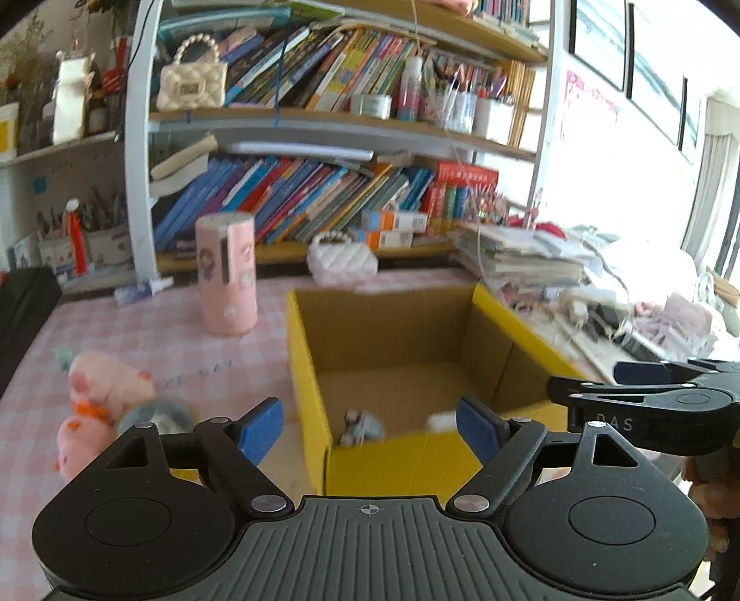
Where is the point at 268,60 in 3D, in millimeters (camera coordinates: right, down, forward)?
(-195, -488, 496)

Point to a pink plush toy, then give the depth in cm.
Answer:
(100, 393), 26.2 cm

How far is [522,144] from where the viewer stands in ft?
2.706

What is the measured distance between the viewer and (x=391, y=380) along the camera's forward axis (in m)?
0.437

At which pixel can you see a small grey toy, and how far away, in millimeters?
[363,426], 333 millimeters

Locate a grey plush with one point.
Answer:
(157,416)

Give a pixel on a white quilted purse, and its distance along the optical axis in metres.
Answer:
(341, 261), 0.649 metres

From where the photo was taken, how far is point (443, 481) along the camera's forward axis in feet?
0.824

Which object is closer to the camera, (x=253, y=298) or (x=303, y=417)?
(x=303, y=417)

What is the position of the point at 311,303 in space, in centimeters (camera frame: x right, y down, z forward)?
(-6.6, -1.8, 37.4)

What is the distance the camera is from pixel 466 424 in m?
0.128

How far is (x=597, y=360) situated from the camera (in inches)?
19.95

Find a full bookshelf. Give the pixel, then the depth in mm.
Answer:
(324, 185), 704 mm

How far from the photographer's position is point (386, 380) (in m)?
0.436

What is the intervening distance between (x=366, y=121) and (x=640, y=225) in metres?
2.105

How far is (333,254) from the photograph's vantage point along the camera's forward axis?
0.657m

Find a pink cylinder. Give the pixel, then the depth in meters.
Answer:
(227, 273), 0.425 meters

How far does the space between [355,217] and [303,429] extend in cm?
57.1

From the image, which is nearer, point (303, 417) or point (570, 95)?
point (303, 417)

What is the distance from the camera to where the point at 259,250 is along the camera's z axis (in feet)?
2.273

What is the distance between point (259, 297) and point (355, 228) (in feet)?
0.955

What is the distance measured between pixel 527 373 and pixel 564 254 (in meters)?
0.426

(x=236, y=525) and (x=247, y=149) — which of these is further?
(x=247, y=149)
